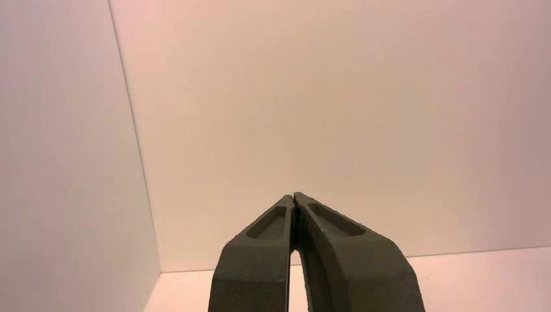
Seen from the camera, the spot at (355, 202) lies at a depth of 57.5 cm.
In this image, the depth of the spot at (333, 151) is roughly 53.8 cm.
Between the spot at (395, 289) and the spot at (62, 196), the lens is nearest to the spot at (395, 289).
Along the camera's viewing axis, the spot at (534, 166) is 54.9 cm out.
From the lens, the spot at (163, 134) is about 52.6 cm away.
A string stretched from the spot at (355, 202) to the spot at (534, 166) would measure 35.5 cm.
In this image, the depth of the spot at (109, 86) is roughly 45.4 cm.
